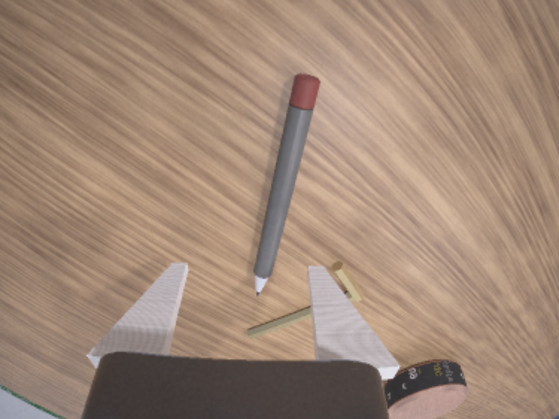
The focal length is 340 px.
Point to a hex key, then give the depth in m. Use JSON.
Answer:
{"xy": [304, 312], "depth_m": 0.222}

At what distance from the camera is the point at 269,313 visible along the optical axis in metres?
0.231

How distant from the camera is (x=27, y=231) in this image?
0.189 m

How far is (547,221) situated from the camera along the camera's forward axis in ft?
0.610

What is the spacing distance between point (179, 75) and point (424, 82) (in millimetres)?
110

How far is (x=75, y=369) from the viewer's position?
29.8 cm

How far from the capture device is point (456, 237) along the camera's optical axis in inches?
7.59

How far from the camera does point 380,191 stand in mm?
175

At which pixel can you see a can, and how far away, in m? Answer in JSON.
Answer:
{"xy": [425, 391], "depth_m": 0.251}

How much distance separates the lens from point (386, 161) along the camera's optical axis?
0.165 meters

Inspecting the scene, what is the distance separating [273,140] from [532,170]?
0.154m

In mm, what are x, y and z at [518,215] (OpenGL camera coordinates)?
(153, -2, -183)

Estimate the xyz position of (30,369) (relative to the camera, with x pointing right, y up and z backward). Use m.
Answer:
(-0.311, -0.196, -0.314)

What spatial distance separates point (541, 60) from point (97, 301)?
1.068ft

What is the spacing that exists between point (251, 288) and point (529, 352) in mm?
330

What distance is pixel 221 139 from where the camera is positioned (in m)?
0.158

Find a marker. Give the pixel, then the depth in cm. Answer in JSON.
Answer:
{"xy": [285, 173], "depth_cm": 15.6}
